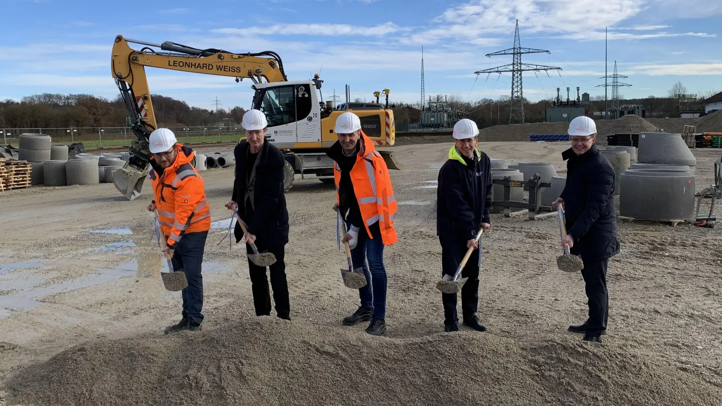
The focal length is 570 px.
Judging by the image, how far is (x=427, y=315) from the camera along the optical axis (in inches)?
212

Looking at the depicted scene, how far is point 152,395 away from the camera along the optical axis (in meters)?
3.52

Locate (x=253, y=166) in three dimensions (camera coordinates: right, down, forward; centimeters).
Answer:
(-90, -30, 476)

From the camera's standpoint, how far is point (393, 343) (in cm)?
389

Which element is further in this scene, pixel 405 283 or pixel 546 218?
pixel 546 218

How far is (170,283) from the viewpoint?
15.3ft

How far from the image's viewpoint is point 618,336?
15.4 feet

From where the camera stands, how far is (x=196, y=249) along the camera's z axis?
4812 millimetres

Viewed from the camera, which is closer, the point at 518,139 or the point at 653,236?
the point at 653,236

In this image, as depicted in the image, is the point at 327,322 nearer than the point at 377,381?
No

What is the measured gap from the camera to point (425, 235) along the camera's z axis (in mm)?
9172

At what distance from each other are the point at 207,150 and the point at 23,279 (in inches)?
1083

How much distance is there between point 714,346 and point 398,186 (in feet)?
38.2

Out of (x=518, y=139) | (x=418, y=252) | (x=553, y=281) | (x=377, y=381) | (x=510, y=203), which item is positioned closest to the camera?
(x=377, y=381)

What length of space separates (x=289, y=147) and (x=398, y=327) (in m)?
9.85

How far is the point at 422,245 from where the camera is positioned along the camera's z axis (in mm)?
8445

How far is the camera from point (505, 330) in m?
4.92

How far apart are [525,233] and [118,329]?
618 centimetres

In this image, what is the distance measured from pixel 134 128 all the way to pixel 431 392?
12.6m

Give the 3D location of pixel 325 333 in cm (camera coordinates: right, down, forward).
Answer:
(-25, 92, 403)

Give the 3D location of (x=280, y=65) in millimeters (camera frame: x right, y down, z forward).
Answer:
(-2133, -3650, 15133)

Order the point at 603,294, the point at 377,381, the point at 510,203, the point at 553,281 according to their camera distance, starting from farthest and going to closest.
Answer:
1. the point at 510,203
2. the point at 553,281
3. the point at 603,294
4. the point at 377,381

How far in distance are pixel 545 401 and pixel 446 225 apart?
1734 mm
